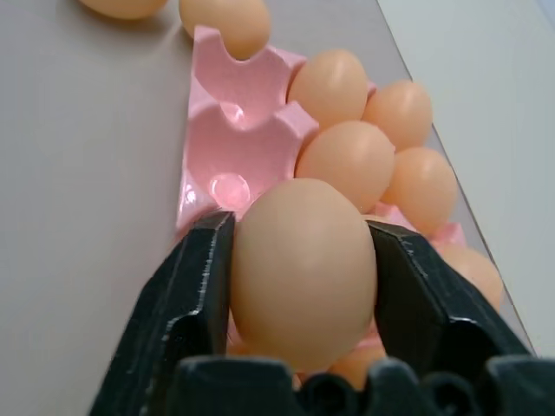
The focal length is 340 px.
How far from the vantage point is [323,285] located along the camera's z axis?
77 millimetres

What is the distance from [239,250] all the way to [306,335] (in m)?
0.026

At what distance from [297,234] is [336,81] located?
117 mm

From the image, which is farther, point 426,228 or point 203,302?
point 426,228

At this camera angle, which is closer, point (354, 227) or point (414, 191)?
point (354, 227)

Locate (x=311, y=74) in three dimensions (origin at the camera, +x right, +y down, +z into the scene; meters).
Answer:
(0.020, -0.068, 0.175)

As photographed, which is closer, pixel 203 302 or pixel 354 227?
pixel 203 302

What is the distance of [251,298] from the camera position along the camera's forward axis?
0.264ft

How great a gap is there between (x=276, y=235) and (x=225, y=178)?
3.21 inches

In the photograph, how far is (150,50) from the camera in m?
0.184

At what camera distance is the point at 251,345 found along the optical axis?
8.1 cm

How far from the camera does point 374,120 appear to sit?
19.1 cm

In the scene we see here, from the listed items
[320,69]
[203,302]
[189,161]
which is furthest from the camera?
[320,69]

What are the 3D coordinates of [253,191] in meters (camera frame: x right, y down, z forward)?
(-0.009, -0.007, 0.162)

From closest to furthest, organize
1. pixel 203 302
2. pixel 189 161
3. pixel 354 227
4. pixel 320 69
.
pixel 203 302 → pixel 354 227 → pixel 189 161 → pixel 320 69

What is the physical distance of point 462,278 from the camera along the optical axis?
0.067 meters

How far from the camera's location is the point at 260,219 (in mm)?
87

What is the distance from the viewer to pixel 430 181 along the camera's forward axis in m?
0.162

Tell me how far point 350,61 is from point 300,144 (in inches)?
2.29

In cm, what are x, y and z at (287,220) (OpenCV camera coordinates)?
(0.3, 0.3, 8.3)

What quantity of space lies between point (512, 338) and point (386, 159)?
0.100 metres

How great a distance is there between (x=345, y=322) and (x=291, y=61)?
0.148 meters

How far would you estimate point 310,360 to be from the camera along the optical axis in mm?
79
